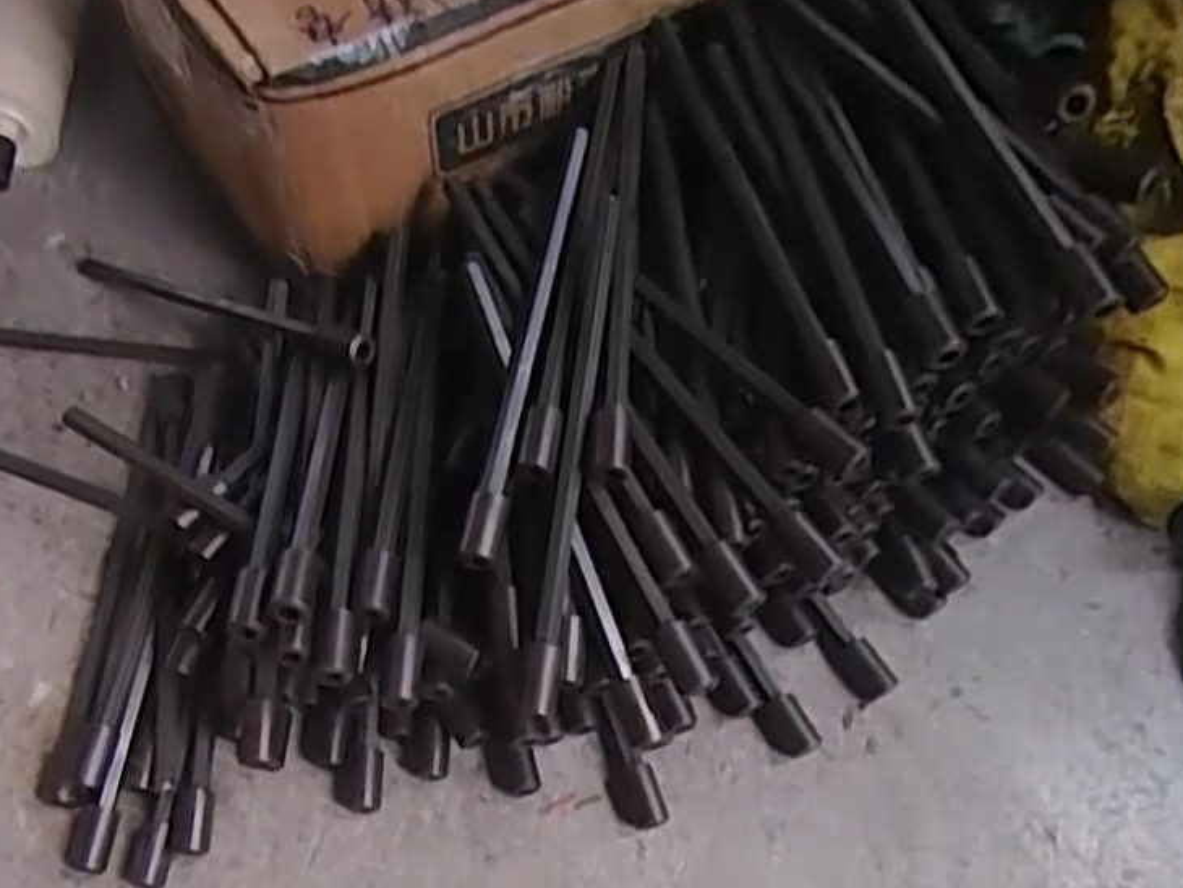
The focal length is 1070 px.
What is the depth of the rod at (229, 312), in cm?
57.9
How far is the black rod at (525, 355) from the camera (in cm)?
48.7
